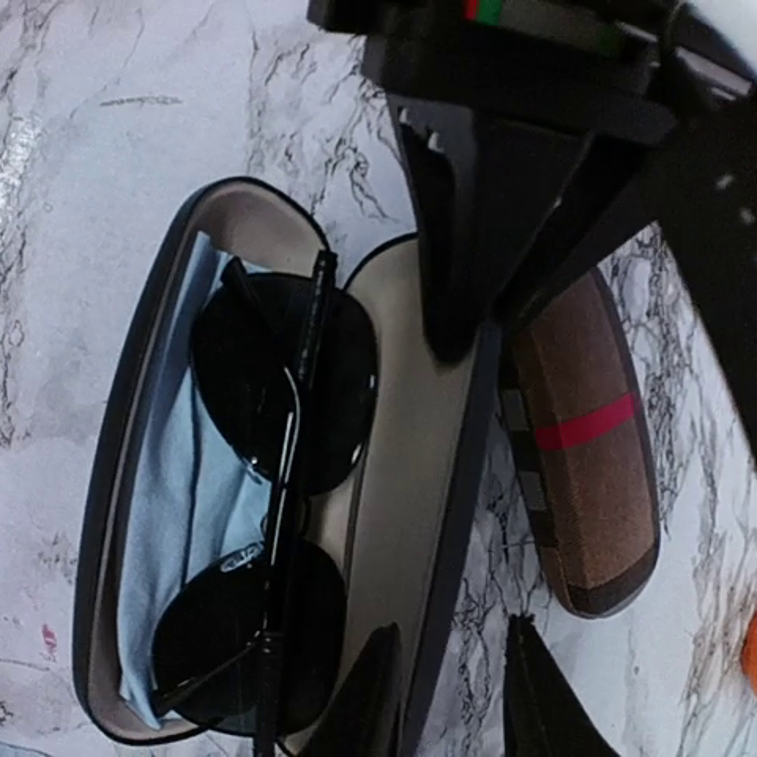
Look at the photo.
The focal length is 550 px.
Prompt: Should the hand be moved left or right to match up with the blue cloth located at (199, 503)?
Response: Left.

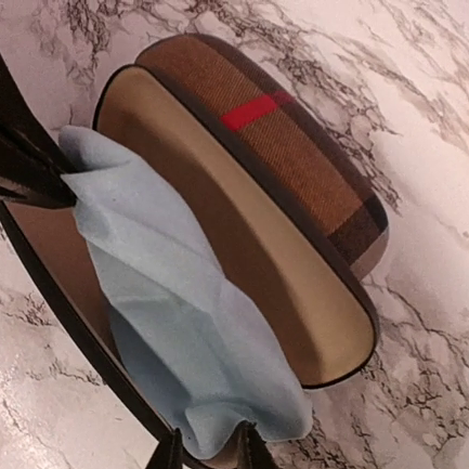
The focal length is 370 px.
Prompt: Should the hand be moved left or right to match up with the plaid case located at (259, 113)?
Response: Right.

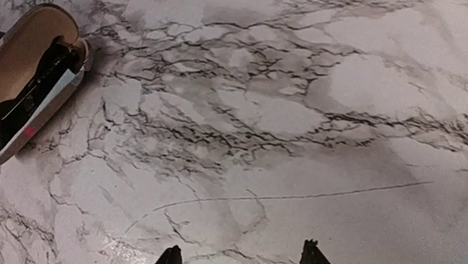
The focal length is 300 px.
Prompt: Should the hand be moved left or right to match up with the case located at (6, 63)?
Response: Left.

